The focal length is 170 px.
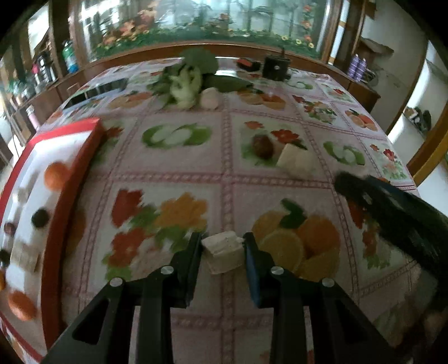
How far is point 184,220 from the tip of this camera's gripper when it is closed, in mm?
33

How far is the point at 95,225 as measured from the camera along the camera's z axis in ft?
0.407

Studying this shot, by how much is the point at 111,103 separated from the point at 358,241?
42.4cm

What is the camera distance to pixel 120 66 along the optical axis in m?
0.377

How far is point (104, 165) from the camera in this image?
0.529 feet

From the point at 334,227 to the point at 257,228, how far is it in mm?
80

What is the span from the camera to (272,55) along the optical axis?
29.4 centimetres

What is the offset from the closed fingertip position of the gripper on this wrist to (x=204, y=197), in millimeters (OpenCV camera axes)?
(-15, -31, 17)

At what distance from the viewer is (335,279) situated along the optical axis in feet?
0.367

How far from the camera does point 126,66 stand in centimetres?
37.1

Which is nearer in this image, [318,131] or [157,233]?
[157,233]

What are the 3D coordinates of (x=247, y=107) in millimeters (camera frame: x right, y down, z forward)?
(40, -128, 234)

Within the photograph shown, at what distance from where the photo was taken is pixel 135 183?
15.0 centimetres

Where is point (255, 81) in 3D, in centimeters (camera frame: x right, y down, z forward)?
(7.2, -23.8, 30.7)

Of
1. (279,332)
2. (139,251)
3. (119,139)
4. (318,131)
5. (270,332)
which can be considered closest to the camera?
(279,332)

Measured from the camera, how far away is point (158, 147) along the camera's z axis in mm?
177

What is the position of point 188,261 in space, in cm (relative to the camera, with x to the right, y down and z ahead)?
(-1.8, 3.6, 8.5)

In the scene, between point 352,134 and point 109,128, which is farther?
point 352,134

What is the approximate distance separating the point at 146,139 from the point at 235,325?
0.673 feet

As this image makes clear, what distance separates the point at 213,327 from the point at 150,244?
0.256ft

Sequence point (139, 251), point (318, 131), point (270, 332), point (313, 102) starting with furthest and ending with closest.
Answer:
point (313, 102) → point (318, 131) → point (139, 251) → point (270, 332)

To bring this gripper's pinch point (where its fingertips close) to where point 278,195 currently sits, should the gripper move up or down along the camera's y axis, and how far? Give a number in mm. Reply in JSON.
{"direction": "up", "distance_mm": 32}

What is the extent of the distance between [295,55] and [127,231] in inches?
51.75

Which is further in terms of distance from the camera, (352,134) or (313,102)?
(313,102)

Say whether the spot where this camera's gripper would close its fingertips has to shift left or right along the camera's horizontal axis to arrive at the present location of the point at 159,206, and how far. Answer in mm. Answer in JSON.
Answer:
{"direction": "left", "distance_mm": 53}

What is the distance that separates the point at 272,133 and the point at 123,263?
0.215 meters

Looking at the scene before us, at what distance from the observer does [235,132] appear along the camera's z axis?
0.647 feet
